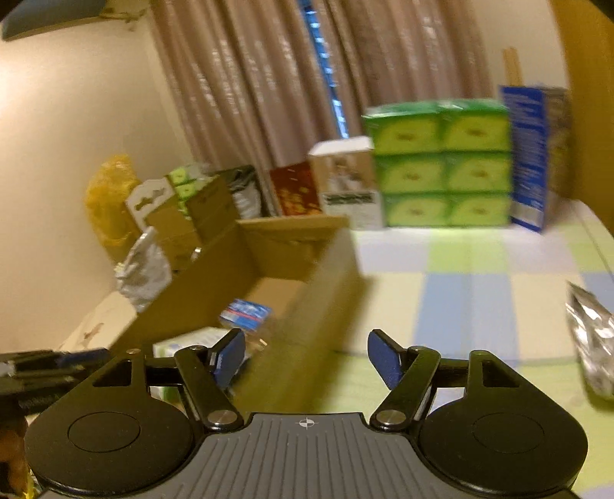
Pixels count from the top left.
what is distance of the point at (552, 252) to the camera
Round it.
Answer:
approx. 15 in
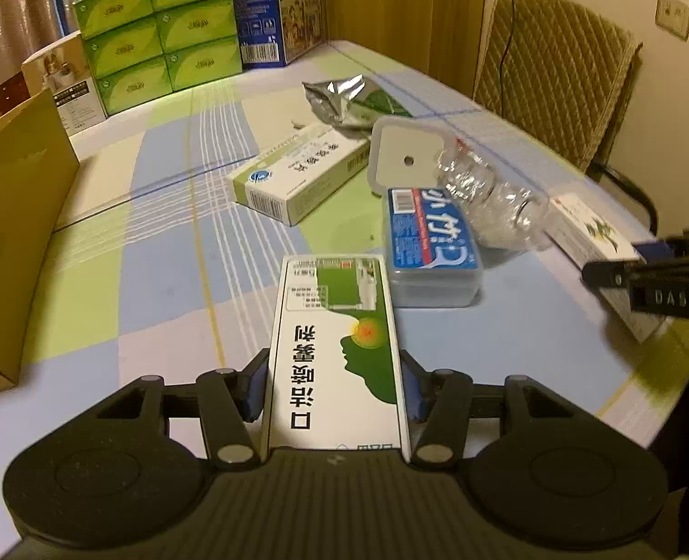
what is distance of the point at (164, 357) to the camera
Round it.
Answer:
approx. 7 in
